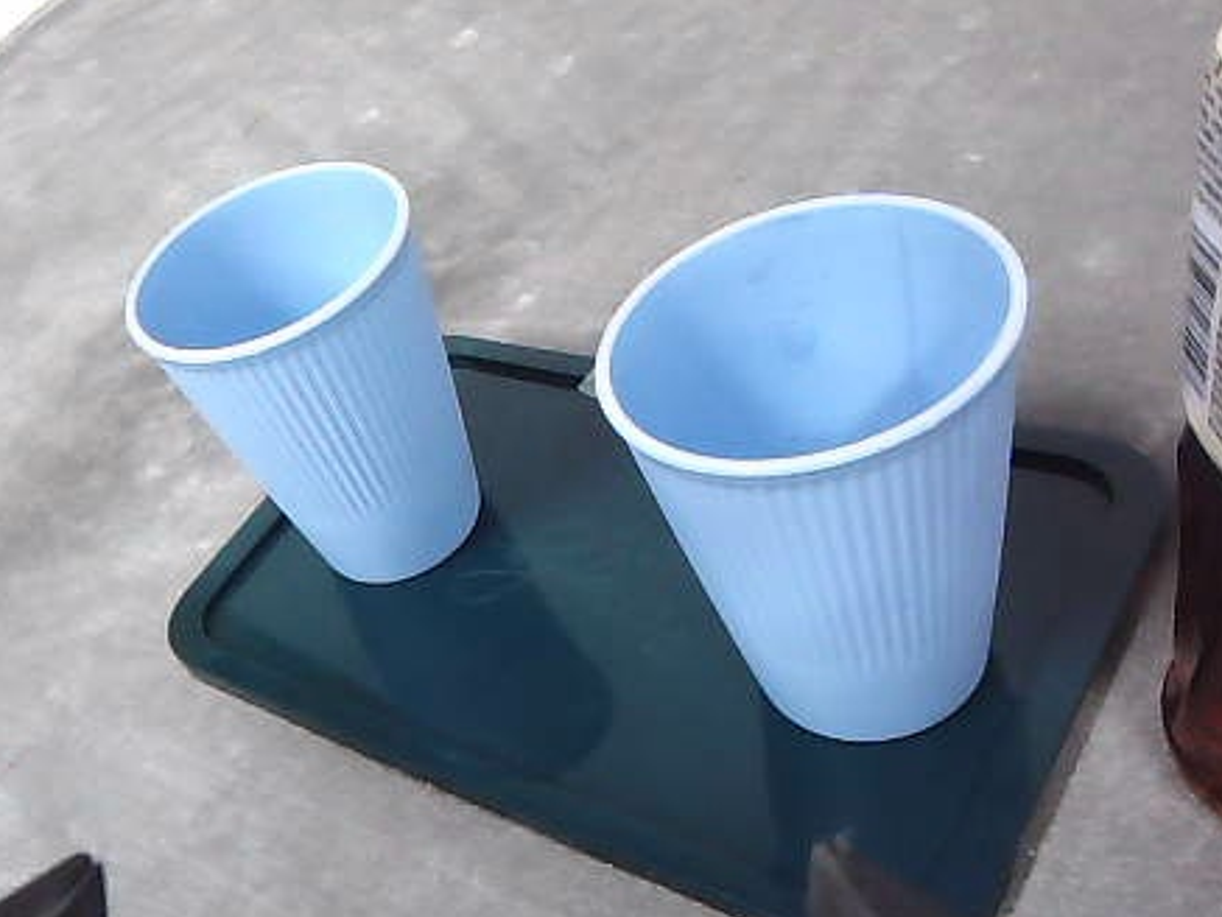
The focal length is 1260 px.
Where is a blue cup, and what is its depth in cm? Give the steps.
Position in the image: (809, 376)
Opposite edges: (773, 704), (826, 200)
Size in pixels = sqrt((826 - 773)^2 + (704 - 200)^2) = 507 px
True size ≈ 11.8 cm
Depth = focal length * true size / size in pixels = 1260 * 11.8 / 507 = 29.3 cm
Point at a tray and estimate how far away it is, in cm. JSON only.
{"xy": [555, 675], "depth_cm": 35.2}
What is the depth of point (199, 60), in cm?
73.7
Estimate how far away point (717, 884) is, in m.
0.295
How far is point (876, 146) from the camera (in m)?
0.461
